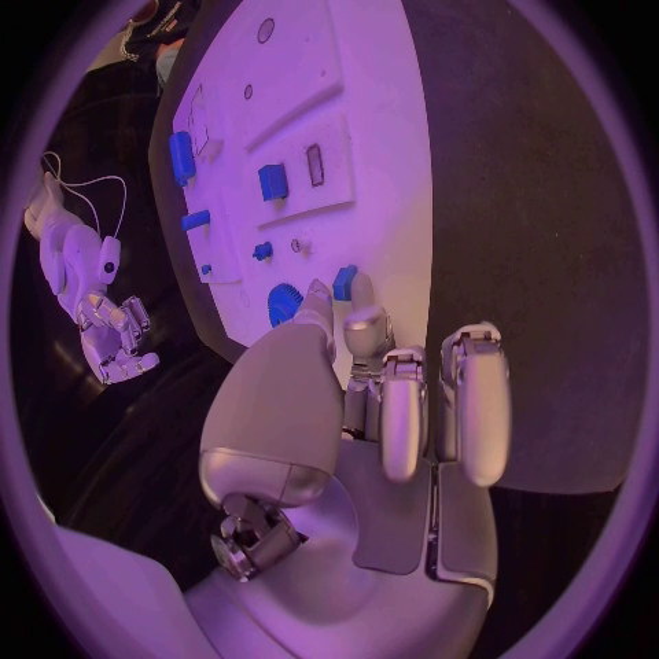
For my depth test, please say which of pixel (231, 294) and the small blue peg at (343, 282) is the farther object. Pixel (231, 294).
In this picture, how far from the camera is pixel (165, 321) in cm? 72.6 cm.
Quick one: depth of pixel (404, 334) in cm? 15.3 cm.
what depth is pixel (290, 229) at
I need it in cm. 17.0 cm.
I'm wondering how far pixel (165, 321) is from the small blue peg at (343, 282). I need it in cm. 104.1 cm.
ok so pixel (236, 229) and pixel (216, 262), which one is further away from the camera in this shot Pixel (216, 262).
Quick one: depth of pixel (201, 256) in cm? 27.8 cm.
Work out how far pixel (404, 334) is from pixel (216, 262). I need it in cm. 27.9 cm.
